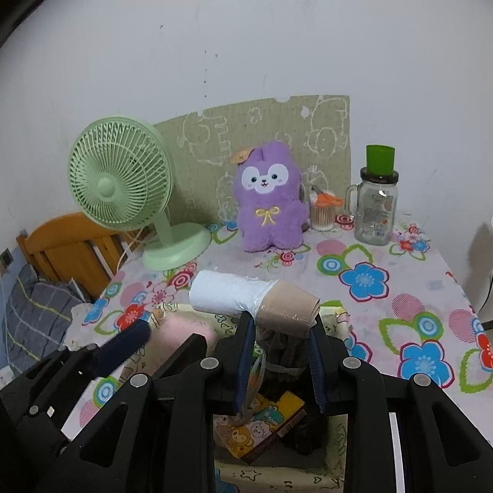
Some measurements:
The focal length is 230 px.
**Which fits the blank to make this false, farther from or closer to: 'the purple plush toy at pixel column 272, row 216 is ___ the camera than the green desk fan at pixel column 120, row 167'?**
closer to

**Which side of the green desk fan at pixel column 120, row 167 needs a block so the green lid at pixel column 379, row 156 can't slide sideways into it, left or right, from the camera's view?**
right

**Suppose the green desk fan at pixel column 120, row 167 gets towed away from the purple plush toy at pixel column 272, row 216. Which side of the green desk fan at pixel column 120, row 167 is at the back, right or left?**
right

**Swinging the camera right or left would put the green lid at pixel column 379, row 156 farther from the centre of view. Which is it?**
left

